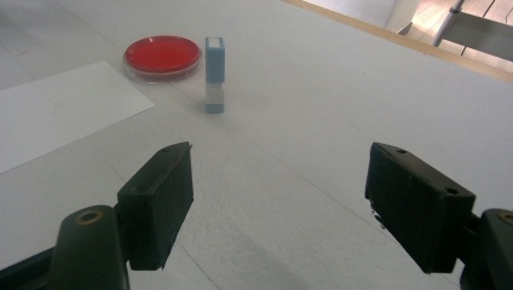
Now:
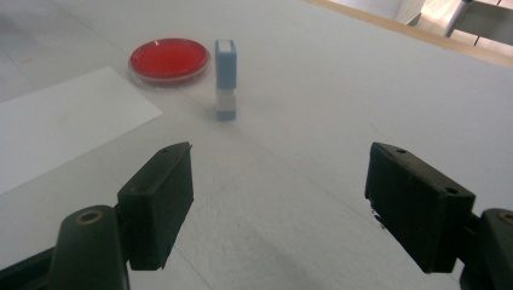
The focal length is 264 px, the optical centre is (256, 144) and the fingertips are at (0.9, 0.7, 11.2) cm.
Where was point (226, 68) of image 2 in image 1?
[215, 63]
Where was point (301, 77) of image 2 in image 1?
[289, 76]
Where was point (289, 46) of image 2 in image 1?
[279, 47]
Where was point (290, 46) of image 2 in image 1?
[280, 47]
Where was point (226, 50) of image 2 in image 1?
[215, 46]
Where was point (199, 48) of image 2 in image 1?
[191, 46]
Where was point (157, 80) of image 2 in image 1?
[150, 74]
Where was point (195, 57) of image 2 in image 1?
[187, 54]
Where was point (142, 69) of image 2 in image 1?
[136, 63]
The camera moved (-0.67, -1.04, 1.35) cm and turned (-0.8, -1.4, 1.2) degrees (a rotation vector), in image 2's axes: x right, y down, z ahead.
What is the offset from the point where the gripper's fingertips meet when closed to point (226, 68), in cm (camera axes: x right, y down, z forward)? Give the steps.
Match in image 1: (215, 63)
Lens distortion: small
Corrected for the turn = (215, 63) rotated by (0.8, 1.4, -1.2) degrees = (220, 60)
Disparity in y = 60 - 68 = -8 px, too small to triangulate
Depth by eye ~ 18.9 cm
Right of the camera = (x - centre x) * depth / focal length = (226 - 256) * 18.9 / 264 = -2.1 cm
Down from the camera = (y - centre y) * depth / focal length = (68 - 144) * 18.9 / 264 = -5.4 cm
Offset = (right, down, depth) - fingertips = (-2.1, -5.4, 18.9) - (0.9, 0.7, 11.2) = (-3.0, -6.1, 7.7) cm
Is that point where the fingertips would close? no
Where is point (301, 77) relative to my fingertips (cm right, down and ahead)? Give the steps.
Match in image 1: (289, 76)
Lens distortion: small
Corrected for the turn = (289, 76) rotated by (0.8, 1.4, -1.2) degrees = (294, 71)
Disparity in x = 294 - 301 = -7 px, too small to triangulate
Depth by eye ~ 27.3 cm
Right of the camera = (x - centre x) * depth / focal length = (301 - 256) * 27.3 / 264 = 4.7 cm
Down from the camera = (y - centre y) * depth / focal length = (77 - 144) * 27.3 / 264 = -6.9 cm
Offset = (right, down, depth) - fingertips = (4.7, -6.9, 27.3) - (0.9, 0.7, 11.2) = (3.8, -7.6, 16.1) cm
Is that point where the fingertips would close? no
